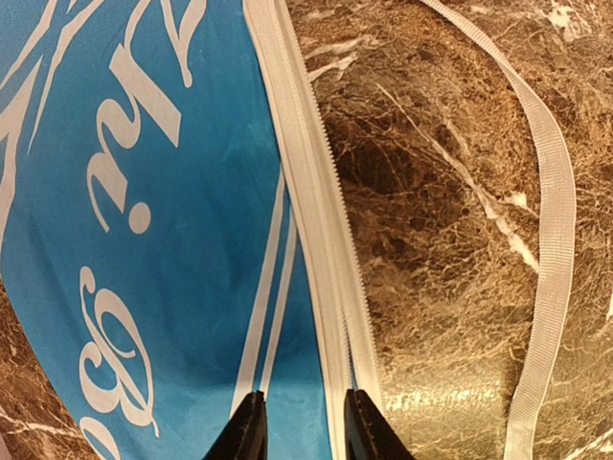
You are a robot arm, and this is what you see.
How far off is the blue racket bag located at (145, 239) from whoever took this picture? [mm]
~121 millimetres.

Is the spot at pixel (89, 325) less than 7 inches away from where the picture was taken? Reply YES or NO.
YES.

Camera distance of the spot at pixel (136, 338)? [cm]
~12.3 centimetres.

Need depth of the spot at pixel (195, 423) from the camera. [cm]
~12.5 centimetres.

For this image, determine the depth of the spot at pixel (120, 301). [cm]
~12.3 centimetres.

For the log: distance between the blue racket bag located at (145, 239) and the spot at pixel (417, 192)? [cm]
~11.0 centimetres.

